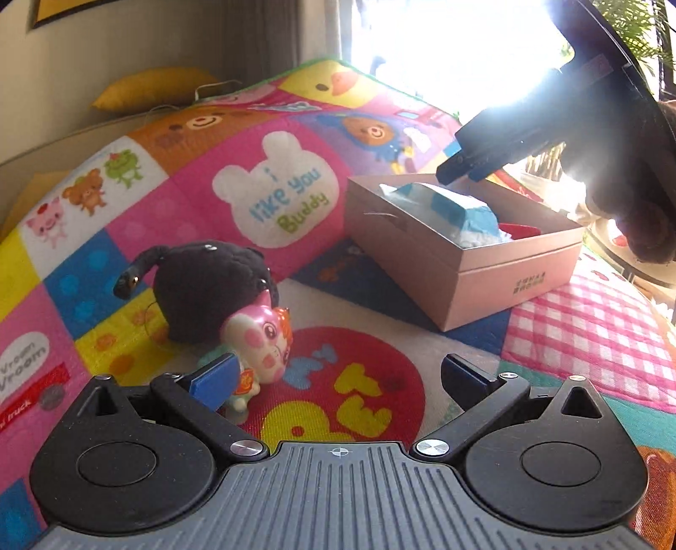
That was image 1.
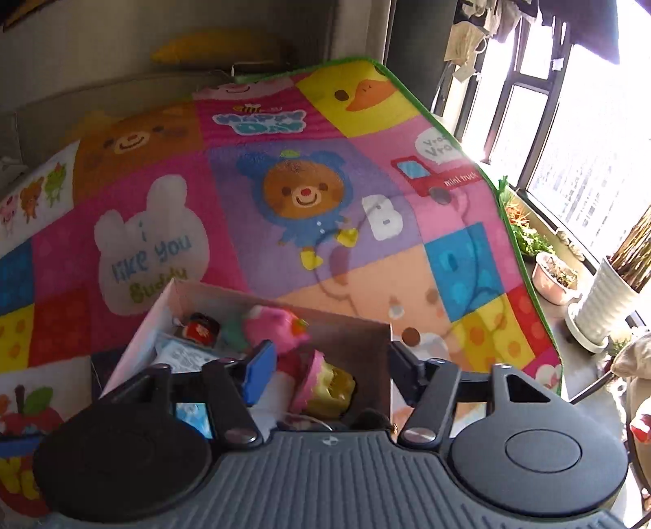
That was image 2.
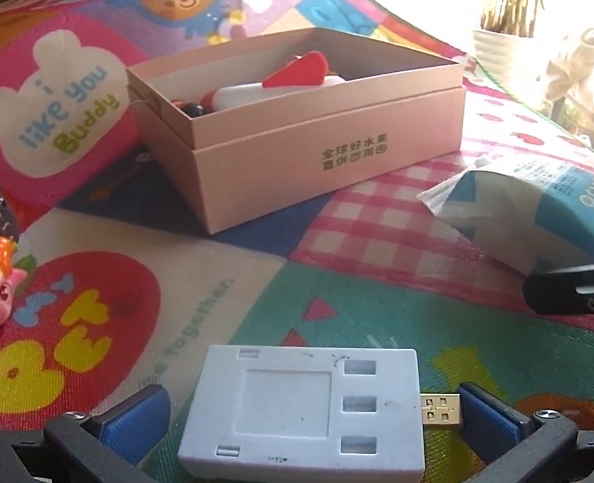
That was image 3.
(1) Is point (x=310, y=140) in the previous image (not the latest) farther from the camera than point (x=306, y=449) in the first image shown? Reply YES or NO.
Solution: YES.
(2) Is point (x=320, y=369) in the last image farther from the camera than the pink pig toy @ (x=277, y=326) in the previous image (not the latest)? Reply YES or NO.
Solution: NO.
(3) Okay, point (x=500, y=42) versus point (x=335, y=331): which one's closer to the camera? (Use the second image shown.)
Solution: Point (x=335, y=331).
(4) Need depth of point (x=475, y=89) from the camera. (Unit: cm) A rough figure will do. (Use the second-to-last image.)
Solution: Approx. 252 cm.
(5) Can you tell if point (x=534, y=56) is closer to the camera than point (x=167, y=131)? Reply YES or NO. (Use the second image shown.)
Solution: NO.
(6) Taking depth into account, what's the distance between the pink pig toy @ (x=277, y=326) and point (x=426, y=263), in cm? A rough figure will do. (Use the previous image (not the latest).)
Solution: Approx. 19 cm.
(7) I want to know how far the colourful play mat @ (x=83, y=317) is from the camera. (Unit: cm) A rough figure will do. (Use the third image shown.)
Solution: Approx. 21 cm.
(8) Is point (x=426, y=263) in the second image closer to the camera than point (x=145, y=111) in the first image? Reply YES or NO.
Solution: YES.
